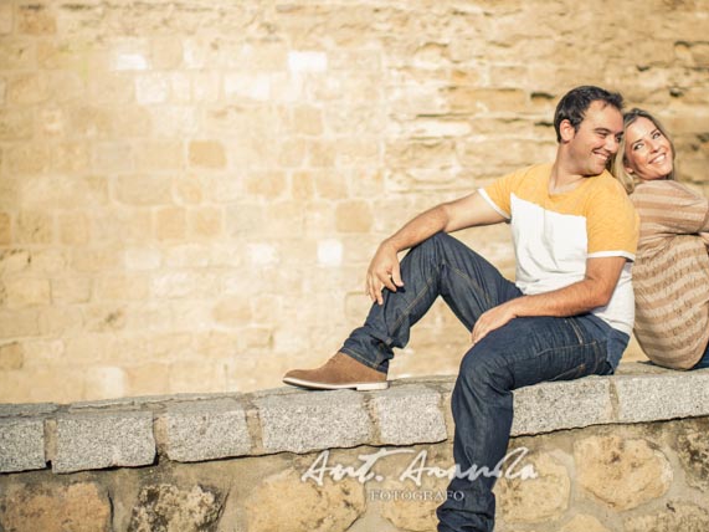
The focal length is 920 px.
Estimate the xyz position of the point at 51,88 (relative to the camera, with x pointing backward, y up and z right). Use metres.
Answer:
(-6.29, 1.18, -2.01)

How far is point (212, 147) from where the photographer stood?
252 inches

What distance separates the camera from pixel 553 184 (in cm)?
321

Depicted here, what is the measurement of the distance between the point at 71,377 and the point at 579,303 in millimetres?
4290

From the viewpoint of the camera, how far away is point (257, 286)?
6421mm

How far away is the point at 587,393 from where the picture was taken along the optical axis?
3.00 metres

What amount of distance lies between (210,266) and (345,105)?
1457 mm

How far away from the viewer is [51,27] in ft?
20.7

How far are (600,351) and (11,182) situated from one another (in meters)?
4.52

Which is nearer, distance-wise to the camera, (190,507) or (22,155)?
(190,507)

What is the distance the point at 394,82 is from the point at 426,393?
12.9 feet

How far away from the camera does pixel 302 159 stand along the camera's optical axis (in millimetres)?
6462

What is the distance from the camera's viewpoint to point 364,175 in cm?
651

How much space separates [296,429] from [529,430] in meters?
0.75

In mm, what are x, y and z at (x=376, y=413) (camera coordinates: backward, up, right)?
(-2889, -459, 70)

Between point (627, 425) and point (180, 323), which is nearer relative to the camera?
point (627, 425)

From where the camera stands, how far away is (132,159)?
6357mm

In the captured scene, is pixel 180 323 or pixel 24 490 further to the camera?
pixel 180 323

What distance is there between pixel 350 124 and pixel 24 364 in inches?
107

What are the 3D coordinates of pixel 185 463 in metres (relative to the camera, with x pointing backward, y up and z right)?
(-2.85, -0.60, -0.51)

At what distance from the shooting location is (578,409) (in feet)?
9.80
